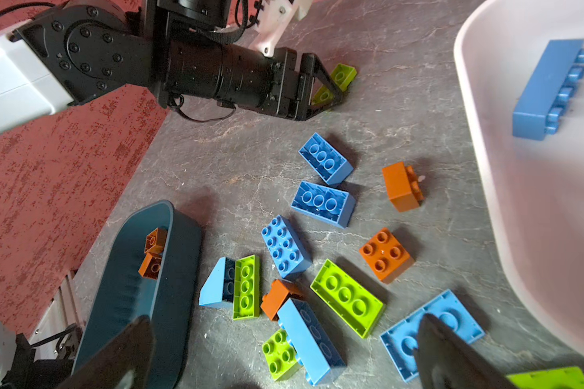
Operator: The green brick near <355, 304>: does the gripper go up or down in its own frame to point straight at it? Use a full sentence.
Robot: To aim directly at the green brick near <355, 304>, the end effector must shift, in its own frame, down.
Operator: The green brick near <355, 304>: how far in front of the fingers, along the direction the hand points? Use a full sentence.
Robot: Projected onto the approach axis, the distance from the fingertips to the green brick near <355, 304> comes to 102 mm.
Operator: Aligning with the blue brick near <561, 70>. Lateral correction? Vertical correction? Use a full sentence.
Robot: Lining up the fingers on the blue brick near <561, 70> means moving them 206 mm right and 66 mm up.
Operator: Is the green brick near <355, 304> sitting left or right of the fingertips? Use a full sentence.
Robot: To grasp the green brick near <355, 304>, the jaws have to slide right.
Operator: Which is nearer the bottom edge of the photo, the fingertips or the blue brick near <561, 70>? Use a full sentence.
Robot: The fingertips are closer to the bottom edge than the blue brick near <561, 70>.
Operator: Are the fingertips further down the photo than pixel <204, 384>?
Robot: No.
